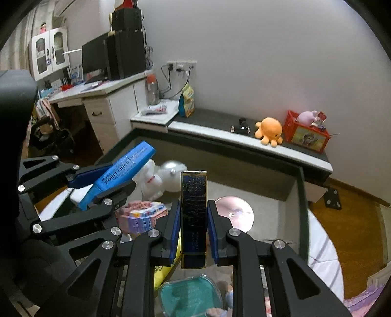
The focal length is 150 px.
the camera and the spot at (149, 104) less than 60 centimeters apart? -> No.
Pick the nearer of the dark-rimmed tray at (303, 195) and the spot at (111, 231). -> The spot at (111, 231).
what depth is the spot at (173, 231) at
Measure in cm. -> Approximately 8.2 centimeters.
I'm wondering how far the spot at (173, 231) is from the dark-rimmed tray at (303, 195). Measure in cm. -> Approximately 16.2 centimeters.
